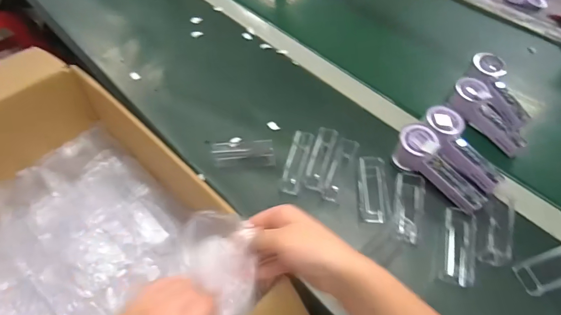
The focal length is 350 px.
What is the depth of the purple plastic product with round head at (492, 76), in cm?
63.1
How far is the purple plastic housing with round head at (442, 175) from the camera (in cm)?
52.3
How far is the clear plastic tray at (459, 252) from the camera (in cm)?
48.2
